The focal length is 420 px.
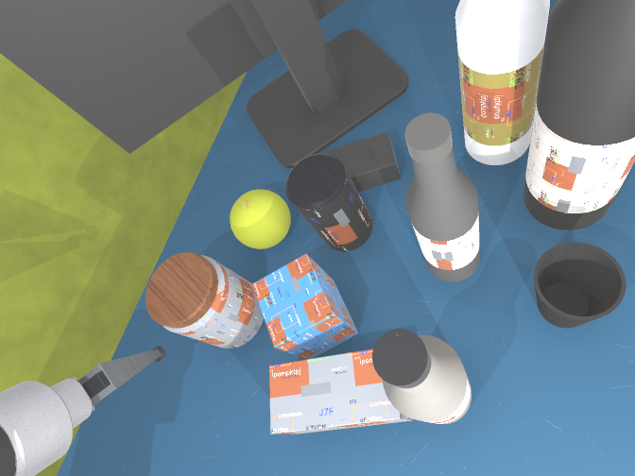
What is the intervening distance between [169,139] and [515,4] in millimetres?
701

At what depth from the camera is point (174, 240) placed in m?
0.629

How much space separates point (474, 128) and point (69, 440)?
0.470m

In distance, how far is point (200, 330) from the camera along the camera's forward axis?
1.452 feet

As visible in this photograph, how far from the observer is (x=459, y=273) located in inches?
17.24

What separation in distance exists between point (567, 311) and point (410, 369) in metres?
0.271

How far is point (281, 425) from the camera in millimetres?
394

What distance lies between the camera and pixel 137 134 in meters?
0.544

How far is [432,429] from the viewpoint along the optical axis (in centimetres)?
41.1

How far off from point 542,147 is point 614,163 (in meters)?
0.055

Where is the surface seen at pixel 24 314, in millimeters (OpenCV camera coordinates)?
(-444, 117, 673)

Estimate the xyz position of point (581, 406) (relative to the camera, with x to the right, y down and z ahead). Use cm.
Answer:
(24.2, 15.5, 37.5)

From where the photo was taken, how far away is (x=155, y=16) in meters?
0.453

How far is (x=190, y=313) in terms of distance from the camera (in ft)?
1.388

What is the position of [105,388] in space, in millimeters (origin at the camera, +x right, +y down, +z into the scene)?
(-176, 126, 365)

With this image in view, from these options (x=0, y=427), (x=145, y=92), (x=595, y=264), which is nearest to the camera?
(x=0, y=427)

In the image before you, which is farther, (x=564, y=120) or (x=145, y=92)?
(x=145, y=92)

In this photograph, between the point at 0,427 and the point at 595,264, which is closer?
the point at 0,427

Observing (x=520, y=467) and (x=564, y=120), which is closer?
(x=564, y=120)

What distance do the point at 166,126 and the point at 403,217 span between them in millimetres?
322

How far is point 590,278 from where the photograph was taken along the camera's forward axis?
0.384 metres

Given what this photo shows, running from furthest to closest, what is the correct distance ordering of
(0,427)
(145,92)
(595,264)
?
1. (145,92)
2. (595,264)
3. (0,427)

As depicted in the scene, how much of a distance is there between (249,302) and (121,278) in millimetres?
435
